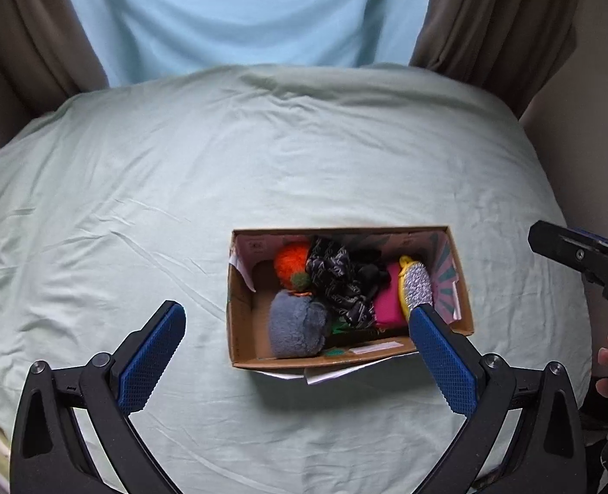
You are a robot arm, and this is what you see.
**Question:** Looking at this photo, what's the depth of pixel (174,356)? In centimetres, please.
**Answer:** 34.5 cm.

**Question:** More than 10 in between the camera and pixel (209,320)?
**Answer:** Yes.

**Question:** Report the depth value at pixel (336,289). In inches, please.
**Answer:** 12.5 in.

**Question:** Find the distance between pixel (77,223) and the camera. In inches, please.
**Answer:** 16.3 in.

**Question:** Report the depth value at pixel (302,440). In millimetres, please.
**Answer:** 310 mm.

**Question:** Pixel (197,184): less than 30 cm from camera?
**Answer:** No.

